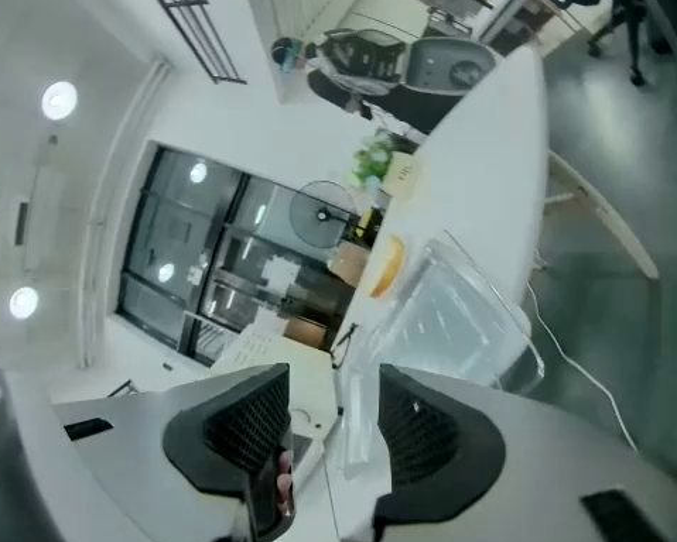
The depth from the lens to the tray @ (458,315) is 8.0 in.
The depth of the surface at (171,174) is 115.3 in.
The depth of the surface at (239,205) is 121.5 in.
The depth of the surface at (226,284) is 125.7 in.
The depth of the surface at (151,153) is 108.0 in.
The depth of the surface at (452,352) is 7.5 in.
